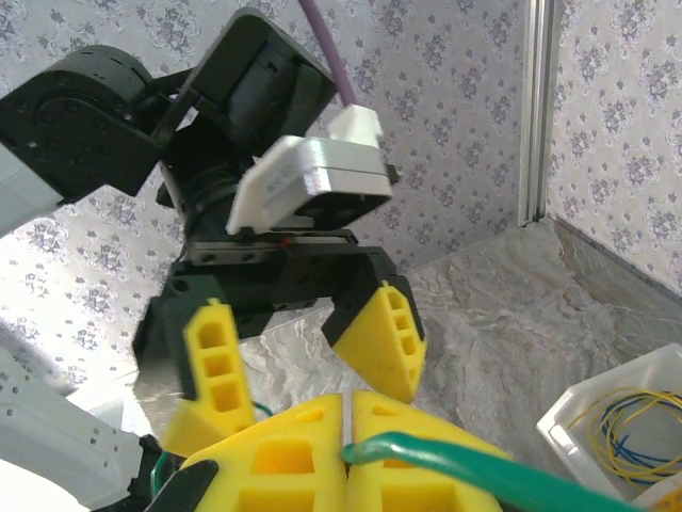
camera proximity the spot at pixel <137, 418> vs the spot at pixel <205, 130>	spot at pixel <205, 130>
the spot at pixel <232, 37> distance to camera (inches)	8
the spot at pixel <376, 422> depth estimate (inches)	3
